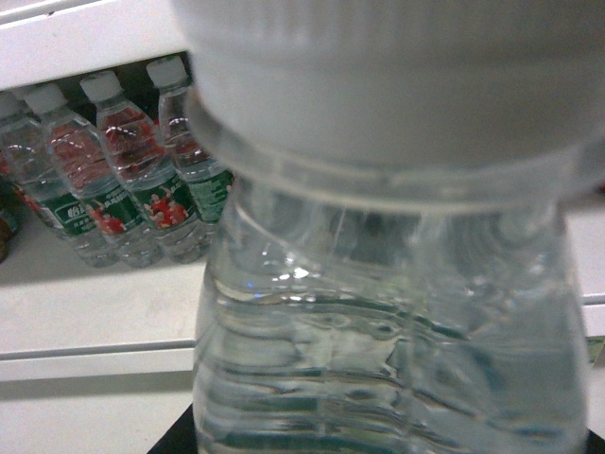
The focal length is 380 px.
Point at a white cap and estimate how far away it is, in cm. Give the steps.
Location: (101, 85)
Endpoints: (85, 93), (118, 79)
Apparent size = √((118 - 85)² + (93 - 79)²) = 36 px
Actual size ≈ 3.4 cm
Distance = focal length × actual size / apparent size = 380 × 3.4 / 36 = 35.9 cm
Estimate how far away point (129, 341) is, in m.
0.394
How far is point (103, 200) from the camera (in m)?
0.406
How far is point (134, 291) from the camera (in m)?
0.450
